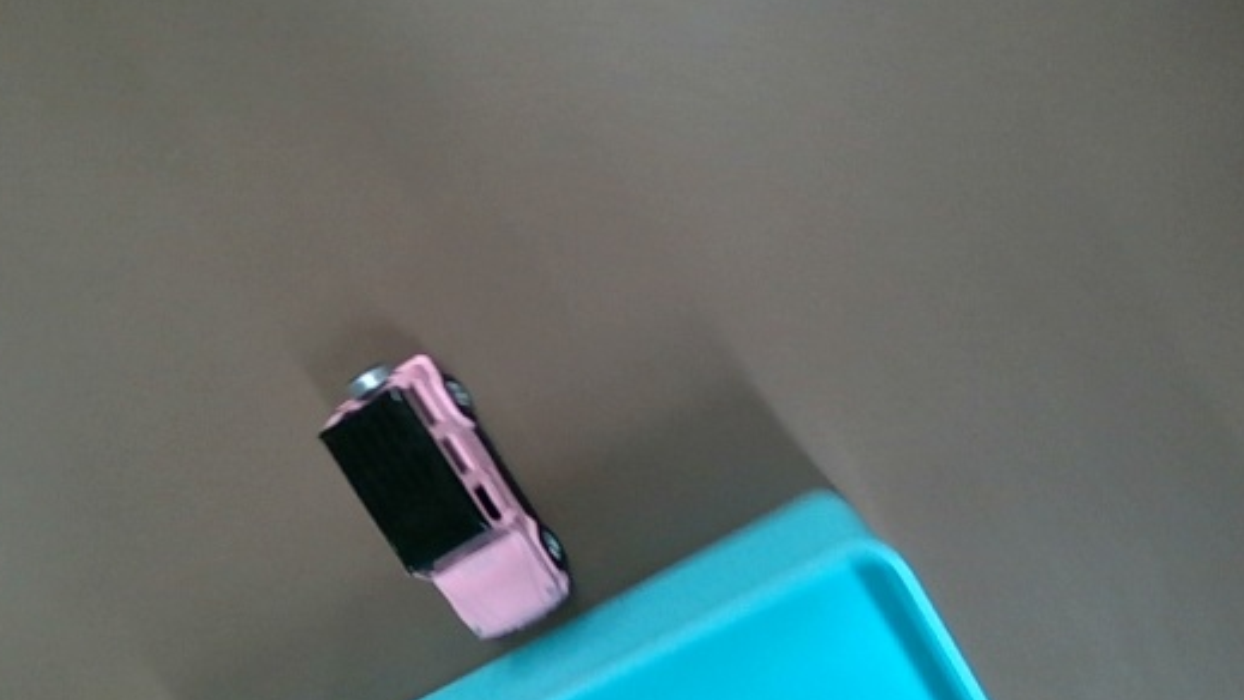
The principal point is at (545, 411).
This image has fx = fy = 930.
In the camera's frame, with x right, y down, z forward, what is the (x, y, z) position of the toy car in cm? (-5.7, 1.1, 37.6)
